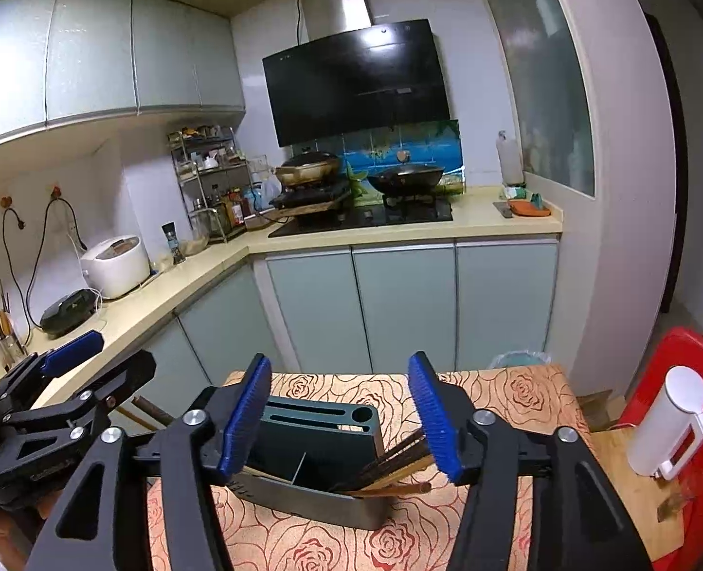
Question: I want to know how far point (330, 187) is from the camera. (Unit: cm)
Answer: 119.4

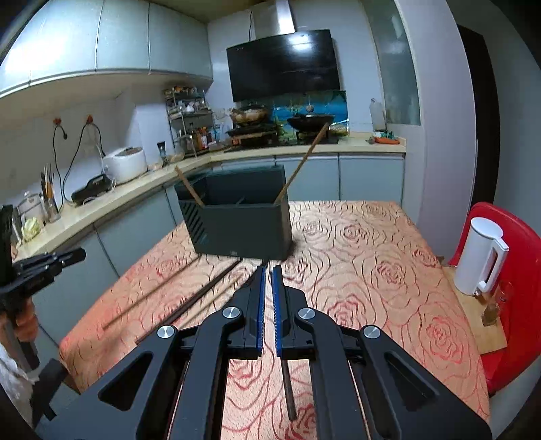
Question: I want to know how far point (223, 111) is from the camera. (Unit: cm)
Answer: 165.9

